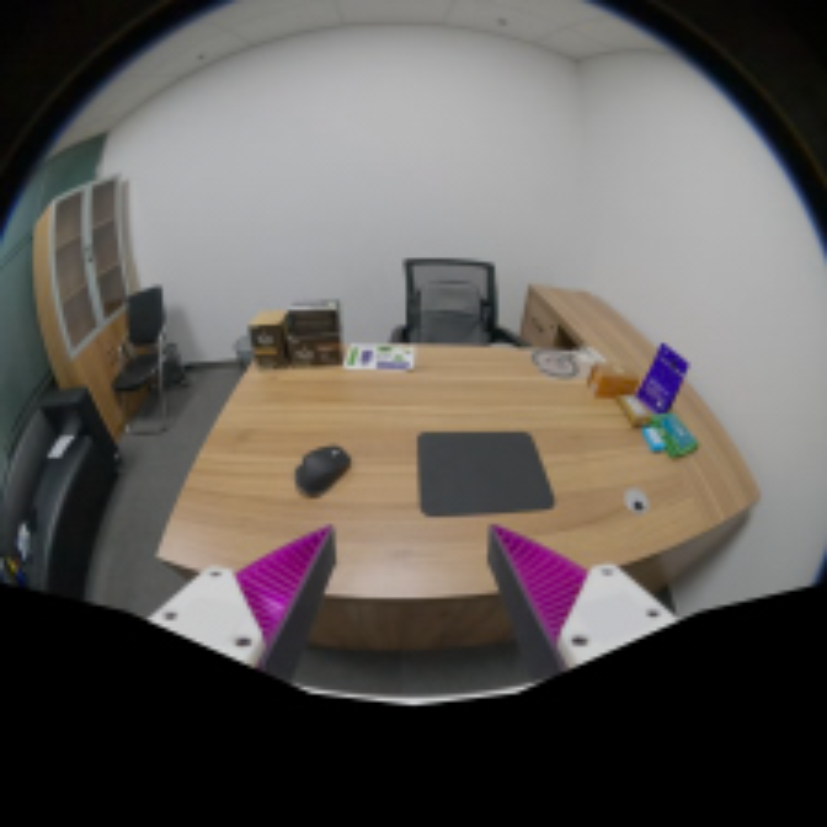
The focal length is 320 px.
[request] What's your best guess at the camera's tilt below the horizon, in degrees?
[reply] 40 deg
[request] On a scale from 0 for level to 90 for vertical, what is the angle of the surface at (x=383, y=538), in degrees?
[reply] 0 deg
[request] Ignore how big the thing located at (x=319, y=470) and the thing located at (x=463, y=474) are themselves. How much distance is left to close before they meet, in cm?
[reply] 12.7 cm
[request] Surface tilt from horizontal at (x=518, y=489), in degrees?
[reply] 1 deg
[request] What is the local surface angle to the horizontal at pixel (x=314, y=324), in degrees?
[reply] 87 deg
